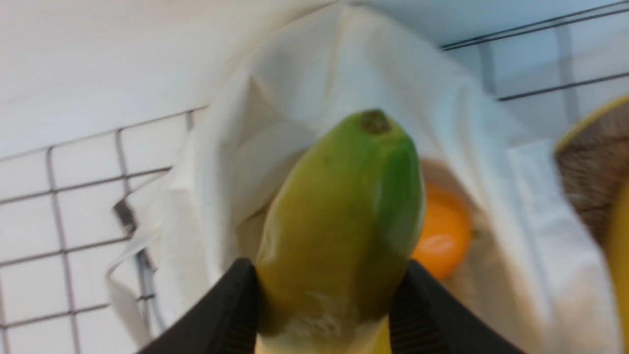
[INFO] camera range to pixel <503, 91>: 11 in
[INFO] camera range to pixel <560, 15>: 11 in
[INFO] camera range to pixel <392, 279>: 4 in
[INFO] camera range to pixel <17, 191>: 12 in
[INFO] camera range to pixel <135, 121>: 11 in
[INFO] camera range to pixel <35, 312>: 11 in
